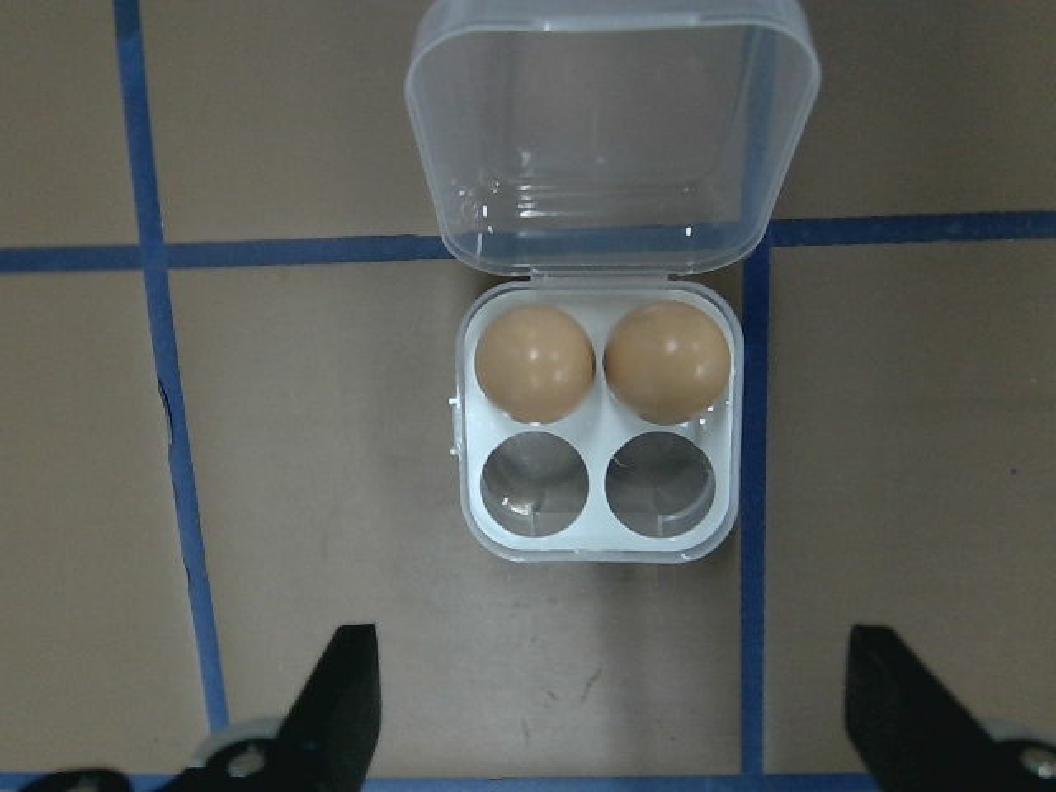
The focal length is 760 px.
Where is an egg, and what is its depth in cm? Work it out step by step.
Pixel: (665, 350)
Edge pixels: (624, 318), (710, 404)
Size in pixels = √((710 - 624)² + (404 - 318)²) = 122 px
Actual size ≈ 4.0 cm
Distance from the camera = focal length · actual size / size in pixels = 760 · 4.0 / 122 = 24.9 cm
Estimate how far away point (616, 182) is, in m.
0.289
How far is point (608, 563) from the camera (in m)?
0.321
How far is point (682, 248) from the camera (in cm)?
29.1
